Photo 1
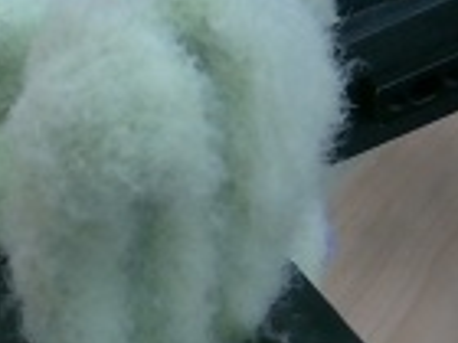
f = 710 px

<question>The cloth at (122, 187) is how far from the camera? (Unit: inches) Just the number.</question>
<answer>2.8</answer>
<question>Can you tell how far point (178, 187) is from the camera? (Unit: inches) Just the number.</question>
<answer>2.9</answer>
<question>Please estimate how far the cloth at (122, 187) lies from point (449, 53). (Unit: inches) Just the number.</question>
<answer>3.4</answer>
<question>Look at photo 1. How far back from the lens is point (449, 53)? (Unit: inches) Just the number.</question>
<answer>5.5</answer>
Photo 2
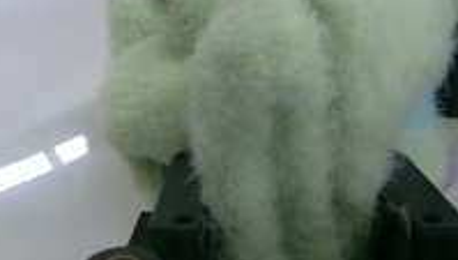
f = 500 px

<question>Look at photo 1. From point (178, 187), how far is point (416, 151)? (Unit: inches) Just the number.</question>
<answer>7.5</answer>
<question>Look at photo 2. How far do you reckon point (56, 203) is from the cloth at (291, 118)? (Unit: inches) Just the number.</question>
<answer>4.3</answer>
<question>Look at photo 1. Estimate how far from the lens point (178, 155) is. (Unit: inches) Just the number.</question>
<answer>2.8</answer>
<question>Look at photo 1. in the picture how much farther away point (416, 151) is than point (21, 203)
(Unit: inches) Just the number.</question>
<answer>7.0</answer>
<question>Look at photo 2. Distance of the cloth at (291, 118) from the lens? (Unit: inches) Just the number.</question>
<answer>2.8</answer>
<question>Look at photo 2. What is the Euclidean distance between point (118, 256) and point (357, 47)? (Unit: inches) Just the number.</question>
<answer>1.8</answer>
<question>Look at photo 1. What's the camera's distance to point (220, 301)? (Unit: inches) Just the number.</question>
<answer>3.1</answer>
